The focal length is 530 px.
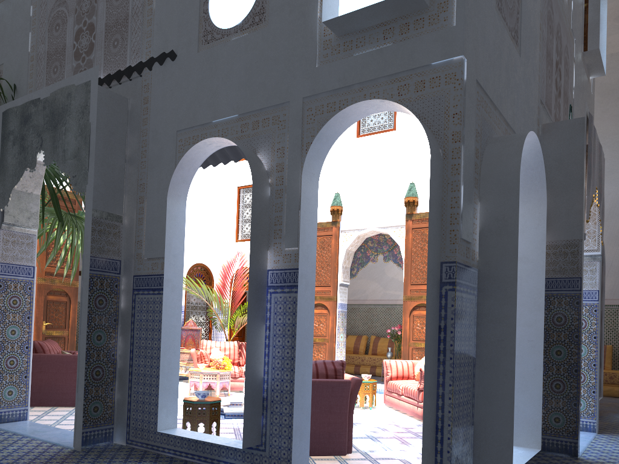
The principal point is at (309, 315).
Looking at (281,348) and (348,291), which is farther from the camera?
(348,291)

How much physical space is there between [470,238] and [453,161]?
1.16 ft

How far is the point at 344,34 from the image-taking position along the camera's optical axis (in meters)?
2.62

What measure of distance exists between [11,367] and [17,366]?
0.15 feet

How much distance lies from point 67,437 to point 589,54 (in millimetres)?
5933

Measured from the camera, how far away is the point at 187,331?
840 centimetres

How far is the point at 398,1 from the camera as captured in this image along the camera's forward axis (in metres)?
2.35

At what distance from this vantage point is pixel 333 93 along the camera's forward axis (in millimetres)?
2647

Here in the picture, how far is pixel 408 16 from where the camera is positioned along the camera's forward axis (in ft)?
7.98

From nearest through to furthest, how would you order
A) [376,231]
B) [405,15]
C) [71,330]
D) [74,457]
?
[405,15] < [74,457] < [71,330] < [376,231]

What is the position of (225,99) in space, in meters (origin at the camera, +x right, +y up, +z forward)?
(-0.49, 1.25, 3.06)

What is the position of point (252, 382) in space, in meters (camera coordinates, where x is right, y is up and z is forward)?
(-0.30, -0.35, 2.75)

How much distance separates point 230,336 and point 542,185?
271 inches

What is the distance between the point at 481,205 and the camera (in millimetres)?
2514

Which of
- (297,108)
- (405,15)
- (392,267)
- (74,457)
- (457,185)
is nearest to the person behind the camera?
(457,185)

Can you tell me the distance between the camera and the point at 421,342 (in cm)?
715

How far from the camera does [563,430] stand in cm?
360

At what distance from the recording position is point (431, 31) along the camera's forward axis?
2.37 meters

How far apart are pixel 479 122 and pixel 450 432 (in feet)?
4.73

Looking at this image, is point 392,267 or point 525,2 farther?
point 392,267

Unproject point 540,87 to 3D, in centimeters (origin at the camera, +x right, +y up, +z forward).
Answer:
(159, 157, 365)

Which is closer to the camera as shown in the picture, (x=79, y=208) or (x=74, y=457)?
(x=74, y=457)

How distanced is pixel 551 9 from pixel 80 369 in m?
4.20
